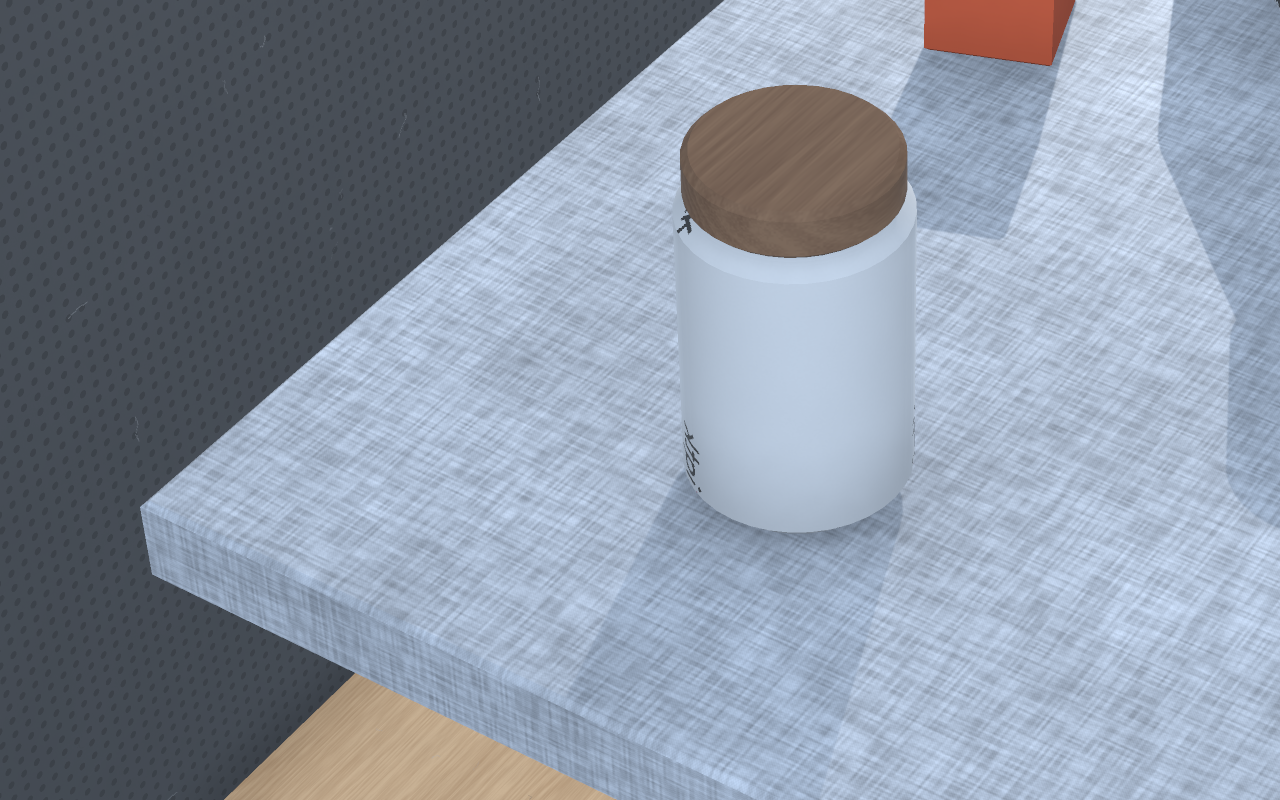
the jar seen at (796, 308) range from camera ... 0.92 m
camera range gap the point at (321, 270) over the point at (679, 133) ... 0.57 m
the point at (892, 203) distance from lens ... 0.92 m
